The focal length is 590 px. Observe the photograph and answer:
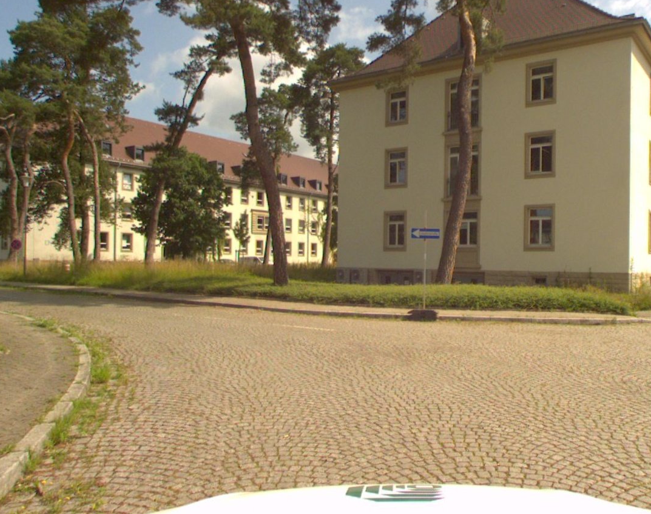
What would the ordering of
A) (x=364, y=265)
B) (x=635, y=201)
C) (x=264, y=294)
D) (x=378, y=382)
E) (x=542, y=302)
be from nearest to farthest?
(x=378, y=382) → (x=542, y=302) → (x=264, y=294) → (x=635, y=201) → (x=364, y=265)

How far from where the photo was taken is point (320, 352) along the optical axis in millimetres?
9838

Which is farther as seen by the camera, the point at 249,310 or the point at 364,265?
the point at 364,265

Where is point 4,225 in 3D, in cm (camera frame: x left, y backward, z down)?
(2020, -4001, -194)

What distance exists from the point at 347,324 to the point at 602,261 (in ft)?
55.7

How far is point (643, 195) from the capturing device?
27024 mm

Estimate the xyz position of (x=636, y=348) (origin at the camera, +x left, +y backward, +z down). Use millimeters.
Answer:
(-5607, -10008, 1621)

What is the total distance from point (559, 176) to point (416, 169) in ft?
26.3

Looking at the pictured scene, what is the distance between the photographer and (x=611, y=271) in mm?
25479

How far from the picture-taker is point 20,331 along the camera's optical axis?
11785mm

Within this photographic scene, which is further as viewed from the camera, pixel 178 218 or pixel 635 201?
pixel 178 218

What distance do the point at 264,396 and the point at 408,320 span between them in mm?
9137

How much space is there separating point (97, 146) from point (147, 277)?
24.2m

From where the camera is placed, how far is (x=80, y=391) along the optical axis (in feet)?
22.3

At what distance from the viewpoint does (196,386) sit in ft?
23.8

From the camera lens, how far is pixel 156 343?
36.1 feet

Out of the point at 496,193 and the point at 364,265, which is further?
the point at 364,265

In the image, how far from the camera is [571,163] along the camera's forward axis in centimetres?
2674

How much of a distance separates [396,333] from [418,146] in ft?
71.0

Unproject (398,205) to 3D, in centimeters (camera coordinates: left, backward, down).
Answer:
(-428, -3300, -287)

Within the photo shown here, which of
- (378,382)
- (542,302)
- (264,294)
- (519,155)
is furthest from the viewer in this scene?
(519,155)

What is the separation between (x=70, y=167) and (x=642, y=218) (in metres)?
37.4

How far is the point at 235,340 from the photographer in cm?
1110
